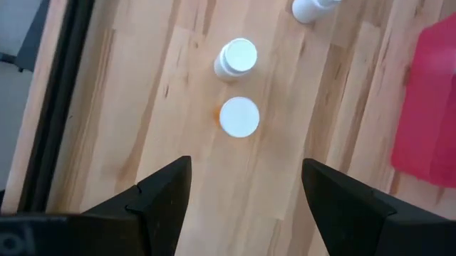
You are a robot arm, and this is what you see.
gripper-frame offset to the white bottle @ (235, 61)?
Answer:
0.2in to the left; 1.6in up; 6.3in forward
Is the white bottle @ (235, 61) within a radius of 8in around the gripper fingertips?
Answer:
yes
